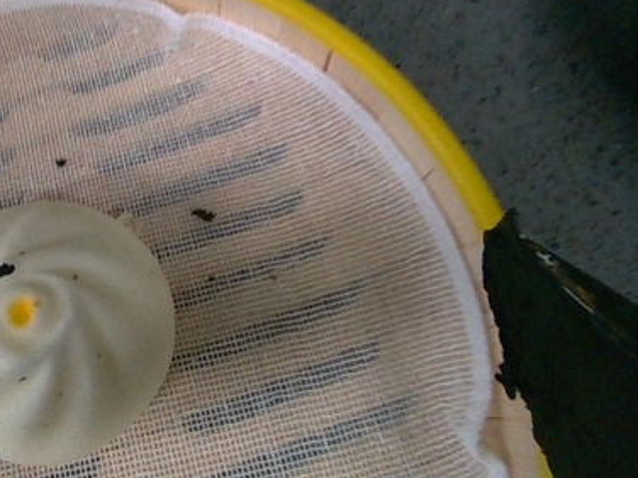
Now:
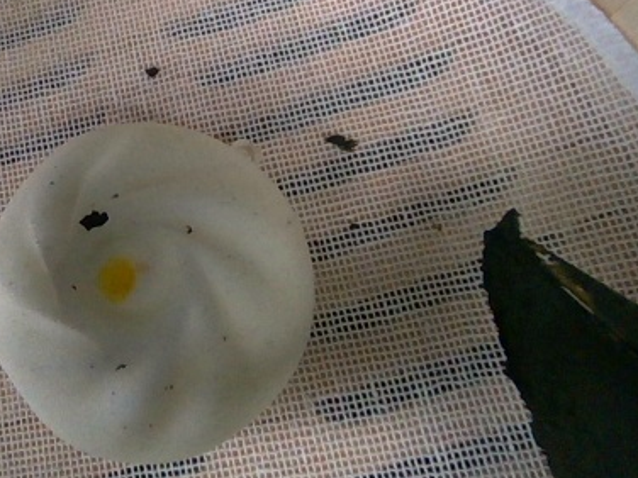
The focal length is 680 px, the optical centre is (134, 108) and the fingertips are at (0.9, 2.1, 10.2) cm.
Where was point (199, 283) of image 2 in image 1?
[81, 315]
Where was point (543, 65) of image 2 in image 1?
[344, 153]
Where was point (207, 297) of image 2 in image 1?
[87, 325]
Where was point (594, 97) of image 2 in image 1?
[376, 177]
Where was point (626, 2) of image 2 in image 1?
[383, 109]
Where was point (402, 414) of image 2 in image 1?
[247, 422]
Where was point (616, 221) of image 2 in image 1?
[396, 267]
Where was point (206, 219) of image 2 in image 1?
[88, 268]
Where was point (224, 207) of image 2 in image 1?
[103, 260]
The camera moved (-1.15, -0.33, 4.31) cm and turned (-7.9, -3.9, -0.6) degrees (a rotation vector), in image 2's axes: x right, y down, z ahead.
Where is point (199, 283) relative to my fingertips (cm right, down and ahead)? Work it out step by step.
Match in image 1: (81, 315)
Lens distortion: small
With the camera's turn undone = (81, 315) rotated by (7.9, 3.9, 0.6) degrees = (127, 215)
Disparity in x = 127 - 199 = -72 px
Pixels from centre = 127 - 134 = -7 px
Depth = (focal length · move right - pixels from centre · move ahead) / disparity = (680 · (-1.15) - (-7) · 4.31) / (-72) = (-782 - (-30.17)) / (-72) = -751.83 / (-72) = 10.4 cm
Right of the camera = (x - centre x) · depth / focal length = (199 - 134) · 10.4 / 680 = 1.0 cm
Down from the camera = (y - centre y) · depth / focal length = (283 - 108) · 10.4 / 680 = 2.7 cm
Offset = (right, down, depth) - fingertips = (1.0, 2.7, 10.4) - (0.9, 2.1, 10.2) = (0.1, 0.6, 0.2) cm
If I closed now, would that point be between the fingertips? yes
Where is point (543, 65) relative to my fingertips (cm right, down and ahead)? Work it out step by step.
Match in image 1: (344, 153)
Lens distortion: small
With the camera's turn undone = (344, 153) rotated by (7.9, 3.9, 0.6) degrees = (396, 62)
Disparity in x = 396 - 543 = -147 px
Pixels from centre = 396 - 134 = 262 px
Depth = (focal length · move right - pixels from centre · move ahead) / disparity = (680 · (-1.15) - 262 · 4.31) / (-147) = (-782 - 1129.22) / (-147) = -1911.22 / (-147) = 13.0 cm
Right of the camera = (x - centre x) · depth / focal length = (543 - 134) · 13.0 / 680 = 7.8 cm
Down from the camera = (y - centre y) · depth / focal length = (65 - 108) · 13.0 / 680 = -0.8 cm
Offset = (right, down, depth) - fingertips = (7.8, -0.8, 13.0) - (0.9, 2.1, 10.2) = (6.9, -2.9, 2.8) cm
If I closed now, would that point be between the fingertips? no
